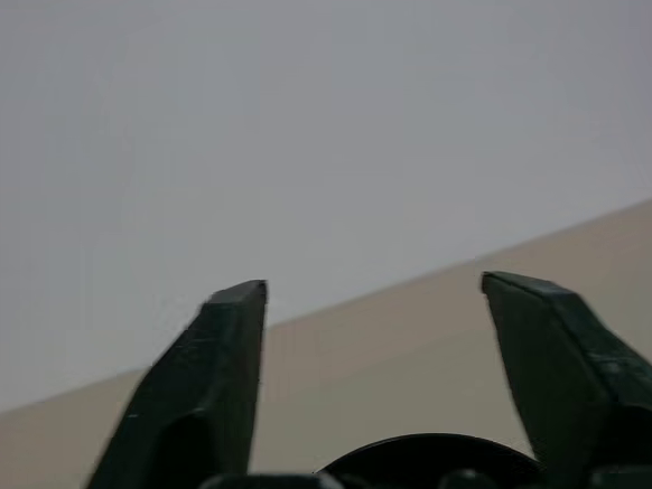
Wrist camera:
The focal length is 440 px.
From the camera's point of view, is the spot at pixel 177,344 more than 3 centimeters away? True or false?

true

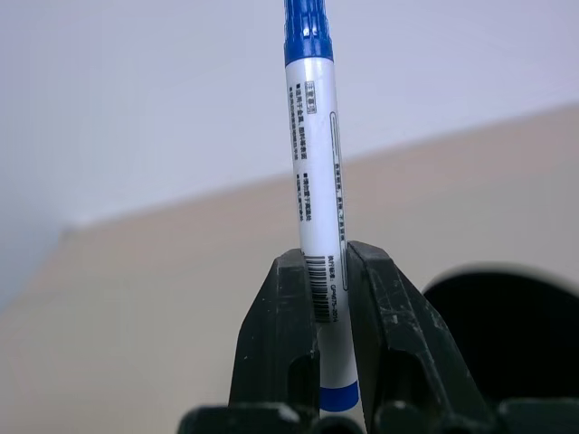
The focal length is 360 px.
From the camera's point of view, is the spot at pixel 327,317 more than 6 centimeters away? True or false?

true

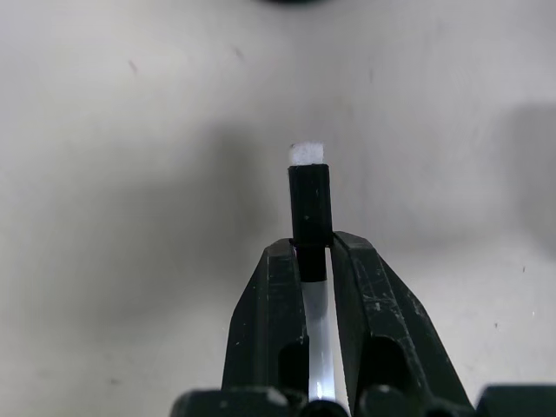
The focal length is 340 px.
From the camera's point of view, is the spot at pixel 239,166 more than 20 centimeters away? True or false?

false

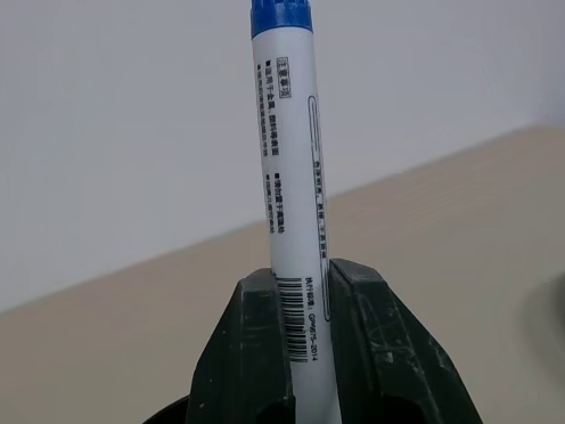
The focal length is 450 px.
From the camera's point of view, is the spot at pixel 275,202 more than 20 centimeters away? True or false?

false

